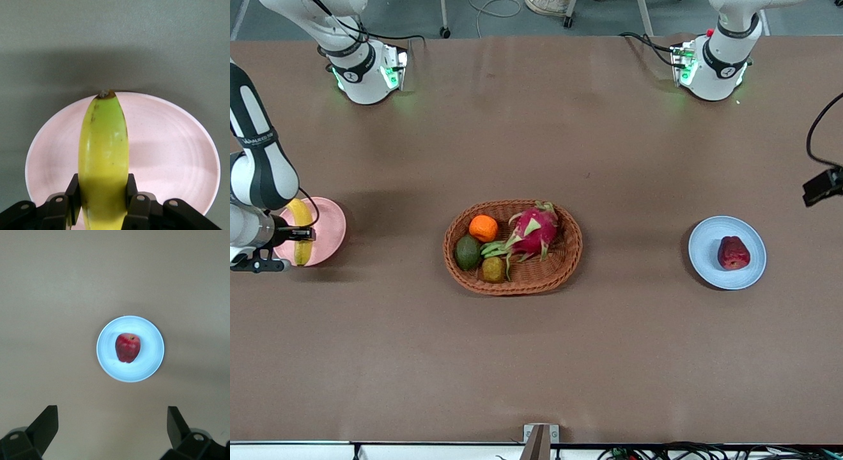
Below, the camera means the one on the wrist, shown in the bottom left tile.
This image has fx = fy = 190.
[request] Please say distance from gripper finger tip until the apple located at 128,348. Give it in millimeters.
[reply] 331 mm
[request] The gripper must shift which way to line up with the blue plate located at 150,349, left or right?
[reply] Right
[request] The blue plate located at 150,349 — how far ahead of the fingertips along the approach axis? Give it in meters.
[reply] 0.404 m
